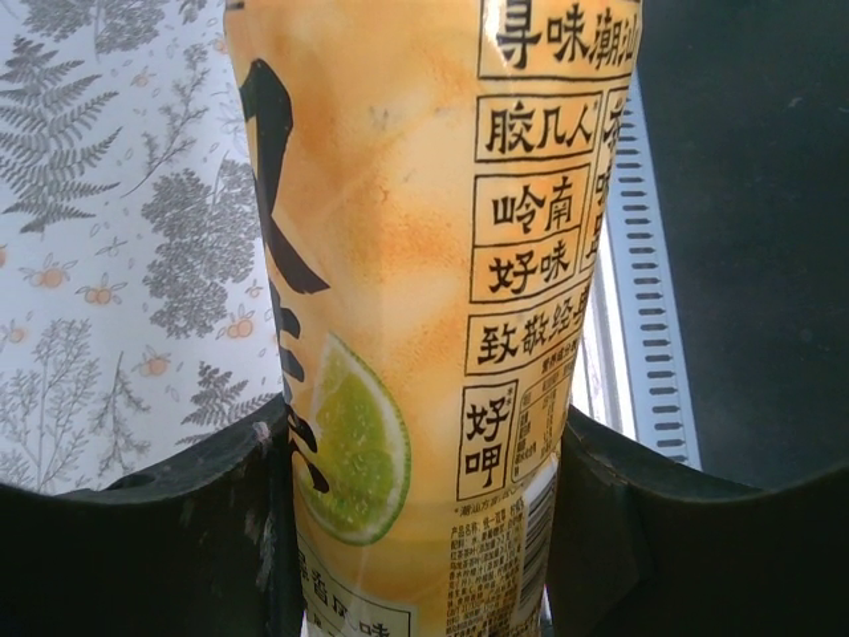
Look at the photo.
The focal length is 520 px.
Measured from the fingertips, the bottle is four inches away.
